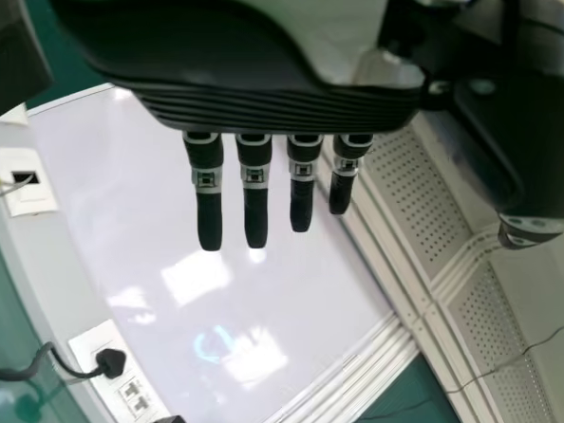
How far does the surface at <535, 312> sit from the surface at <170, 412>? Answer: Around 94.9 centimetres, point to point.
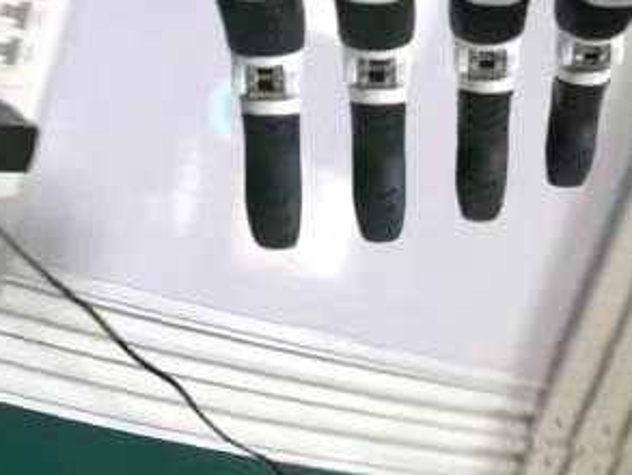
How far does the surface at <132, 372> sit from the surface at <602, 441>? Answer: Around 42.5 centimetres, point to point.
